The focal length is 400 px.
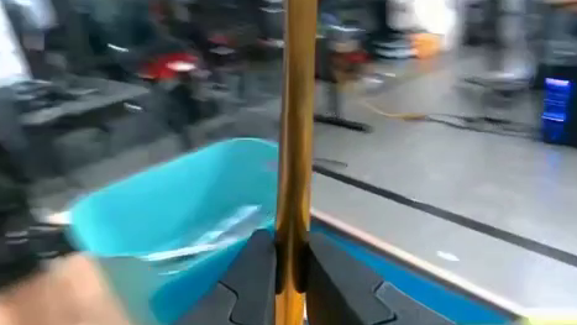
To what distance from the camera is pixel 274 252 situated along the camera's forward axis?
89 millimetres

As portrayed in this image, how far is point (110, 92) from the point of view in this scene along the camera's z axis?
102.4cm

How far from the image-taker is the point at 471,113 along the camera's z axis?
3317 mm

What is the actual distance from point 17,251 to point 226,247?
34.9cm

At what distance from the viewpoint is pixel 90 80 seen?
1.087 metres

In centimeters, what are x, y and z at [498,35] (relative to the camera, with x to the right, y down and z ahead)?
(186.6, -113.4, 377.5)

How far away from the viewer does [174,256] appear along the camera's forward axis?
528mm

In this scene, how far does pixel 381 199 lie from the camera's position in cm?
228.6

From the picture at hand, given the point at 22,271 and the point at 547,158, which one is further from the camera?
the point at 547,158

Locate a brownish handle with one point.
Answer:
(298, 101)

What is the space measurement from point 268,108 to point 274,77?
30.3cm

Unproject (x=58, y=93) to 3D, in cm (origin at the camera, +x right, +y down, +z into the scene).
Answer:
(-60.9, -18.4, 101.8)

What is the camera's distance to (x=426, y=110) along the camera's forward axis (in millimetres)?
3502

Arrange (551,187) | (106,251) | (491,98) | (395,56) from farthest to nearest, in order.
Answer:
(395,56), (491,98), (551,187), (106,251)

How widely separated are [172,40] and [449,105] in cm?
234.0

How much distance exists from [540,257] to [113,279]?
180.2 centimetres

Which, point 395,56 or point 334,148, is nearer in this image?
point 334,148

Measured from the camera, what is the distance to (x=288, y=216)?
0.094 meters
